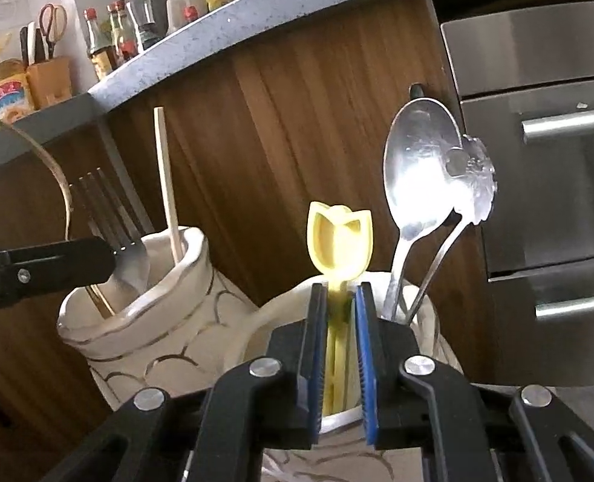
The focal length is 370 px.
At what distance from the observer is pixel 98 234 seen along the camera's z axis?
17.7 centimetres

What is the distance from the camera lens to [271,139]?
409mm

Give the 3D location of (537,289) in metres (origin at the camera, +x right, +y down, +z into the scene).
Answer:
(0.284, 0.064, 0.377)

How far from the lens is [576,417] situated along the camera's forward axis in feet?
0.178

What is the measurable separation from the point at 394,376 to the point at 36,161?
1.629ft

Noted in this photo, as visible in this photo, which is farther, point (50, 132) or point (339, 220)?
point (50, 132)

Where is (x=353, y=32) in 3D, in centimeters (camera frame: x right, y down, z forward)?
(5.1, -19.9, 31.3)

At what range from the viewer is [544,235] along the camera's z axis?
1.138 feet

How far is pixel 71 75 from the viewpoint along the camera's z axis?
795mm

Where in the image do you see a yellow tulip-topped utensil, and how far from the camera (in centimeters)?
[340, 242], 15.5 centimeters

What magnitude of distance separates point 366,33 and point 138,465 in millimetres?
360

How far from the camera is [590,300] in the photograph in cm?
31.7

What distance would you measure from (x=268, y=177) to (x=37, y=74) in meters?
0.748

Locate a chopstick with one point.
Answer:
(167,185)

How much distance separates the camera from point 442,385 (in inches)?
2.85

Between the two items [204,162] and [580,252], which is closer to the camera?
[580,252]

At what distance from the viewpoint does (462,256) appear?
397 millimetres

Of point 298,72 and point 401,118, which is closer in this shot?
point 401,118

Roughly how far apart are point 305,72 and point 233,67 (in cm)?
8.5
